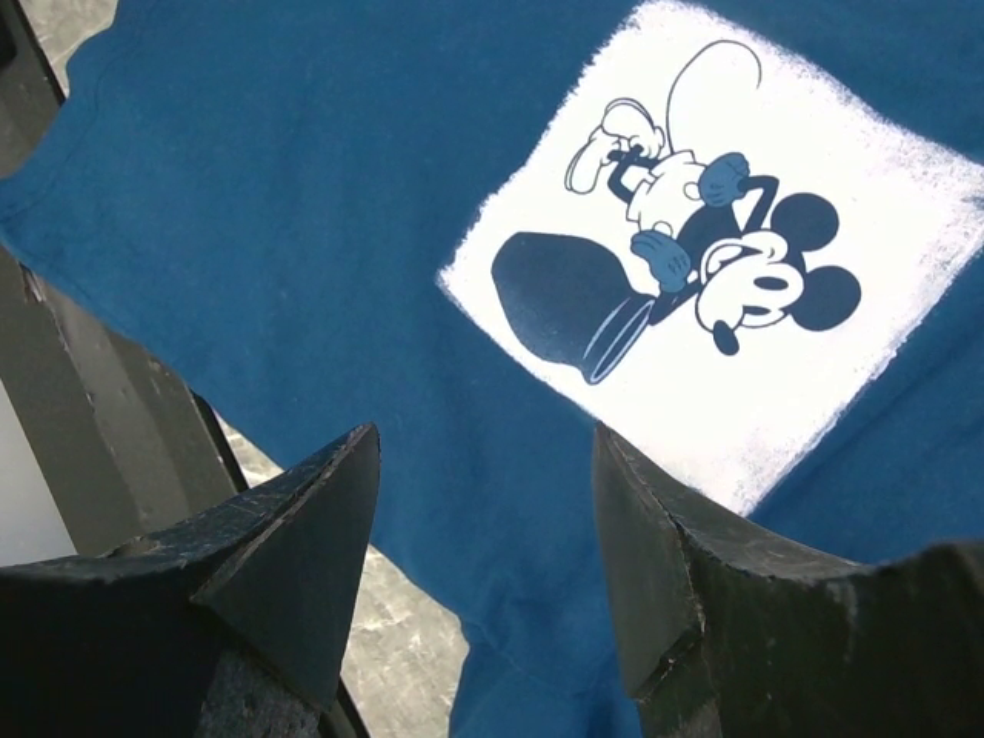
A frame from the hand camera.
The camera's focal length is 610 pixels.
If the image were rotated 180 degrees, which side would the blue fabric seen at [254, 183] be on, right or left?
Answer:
Right.
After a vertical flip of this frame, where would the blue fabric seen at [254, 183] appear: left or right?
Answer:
Left.
